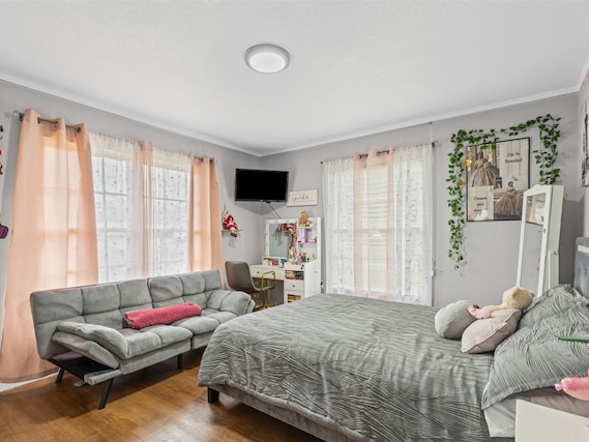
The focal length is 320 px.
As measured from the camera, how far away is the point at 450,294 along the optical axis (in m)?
3.68

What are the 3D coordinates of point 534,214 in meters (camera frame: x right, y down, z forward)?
(2.15, -0.06, 2.88)

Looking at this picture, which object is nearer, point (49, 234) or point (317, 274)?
point (49, 234)

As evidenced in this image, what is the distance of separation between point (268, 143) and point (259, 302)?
2.47 m

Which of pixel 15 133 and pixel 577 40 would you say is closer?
pixel 577 40

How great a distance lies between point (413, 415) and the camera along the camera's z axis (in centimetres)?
152

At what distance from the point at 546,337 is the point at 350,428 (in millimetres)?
1032

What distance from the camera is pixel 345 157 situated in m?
4.53

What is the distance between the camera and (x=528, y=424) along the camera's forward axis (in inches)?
39.9

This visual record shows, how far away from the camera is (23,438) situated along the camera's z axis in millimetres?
2101

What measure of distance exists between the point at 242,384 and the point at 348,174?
3093 millimetres

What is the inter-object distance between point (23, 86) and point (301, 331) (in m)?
3.19

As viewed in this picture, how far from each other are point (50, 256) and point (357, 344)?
2874 mm

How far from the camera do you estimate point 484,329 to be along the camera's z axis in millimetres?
1797

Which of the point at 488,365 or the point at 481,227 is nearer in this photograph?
the point at 488,365

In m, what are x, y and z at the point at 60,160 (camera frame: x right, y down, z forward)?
(-2.22, -0.57, 3.09)

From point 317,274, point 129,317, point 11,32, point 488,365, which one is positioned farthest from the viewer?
point 317,274

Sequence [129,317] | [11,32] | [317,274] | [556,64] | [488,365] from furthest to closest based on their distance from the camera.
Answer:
[317,274] → [129,317] → [556,64] → [11,32] → [488,365]

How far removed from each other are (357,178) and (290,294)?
188cm

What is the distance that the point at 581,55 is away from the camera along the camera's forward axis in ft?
7.95

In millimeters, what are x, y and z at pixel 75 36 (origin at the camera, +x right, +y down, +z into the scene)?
(-1480, -1244, 2198)

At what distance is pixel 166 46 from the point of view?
2295mm

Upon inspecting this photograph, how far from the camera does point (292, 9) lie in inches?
75.7
